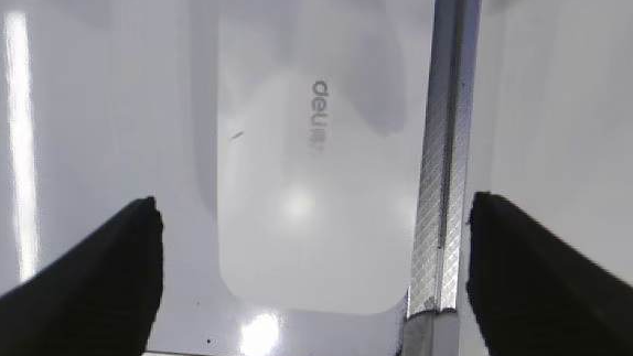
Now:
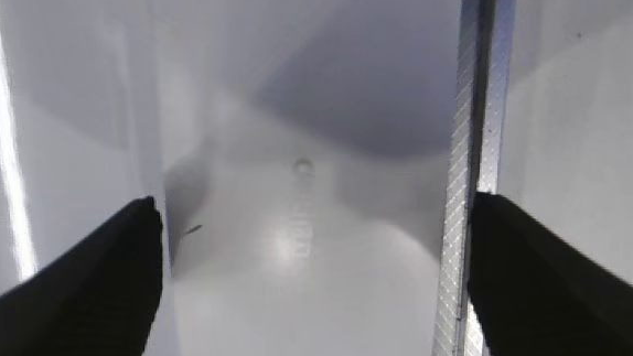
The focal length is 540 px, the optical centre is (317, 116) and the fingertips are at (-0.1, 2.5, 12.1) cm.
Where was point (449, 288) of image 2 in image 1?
[432, 219]
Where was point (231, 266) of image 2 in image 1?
[263, 171]
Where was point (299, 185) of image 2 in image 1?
[316, 100]
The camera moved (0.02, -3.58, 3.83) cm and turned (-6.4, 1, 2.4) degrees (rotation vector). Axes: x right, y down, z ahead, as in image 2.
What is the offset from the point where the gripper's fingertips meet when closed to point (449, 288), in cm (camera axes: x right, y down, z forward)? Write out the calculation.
Same point in image 1: (432, 219)
Lens distortion: small
Without the rotation = (432, 219) rotated by (6.4, -1, -2.4) degrees = (423, 153)
Disparity in y = 153 - 288 = -135 px
Pixels from centre = 153 - 116 = 37 px
Depth = (focal length · move down - pixels from centre · move ahead) / disparity = (540 · (-3.58) - 37 · 3.83) / (-135) = (-1933.2 - 141.71) / (-135) = -2074.91 / (-135) = 15.4 cm
Right of the camera = (x - centre x) · depth / focal length = (449 - 317) · 15.4 / 540 = 3.8 cm
Down from the camera = (y - centre y) · depth / focal length = (288 - 116) · 15.4 / 540 = 4.9 cm
Offset = (right, down, depth) - fingertips = (3.8, 4.9, 15.4) - (-0.1, 2.5, 12.1) = (3.9, 2.4, 3.3) cm
Between the fingers? no
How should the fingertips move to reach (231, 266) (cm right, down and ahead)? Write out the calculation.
Same point in image 1: (263, 171)
Lens distortion: small
Without the rotation = (263, 171) rotated by (6.4, -1, -2.4) degrees = (255, 113)
Disparity in y = 113 - 266 = -153 px
Pixels from centre = 113 - 116 = -3 px
Depth = (focal length · move down - pixels from centre · move ahead) / disparity = (540 · (-3.58) - (-3) · 3.83) / (-153) = (-1933.2 - (-11.49)) / (-153) = -1921.71 / (-153) = 12.6 cm
Right of the camera = (x - centre x) · depth / focal length = (231 - 317) · 12.6 / 540 = -2.0 cm
Down from the camera = (y - centre y) · depth / focal length = (266 - 116) · 12.6 / 540 = 3.5 cm
Offset = (right, down, depth) - fingertips = (-2.0, 3.5, 12.6) - (-0.1, 2.5, 12.1) = (-1.9, 1.0, 0.5) cm
Between the fingers? maybe
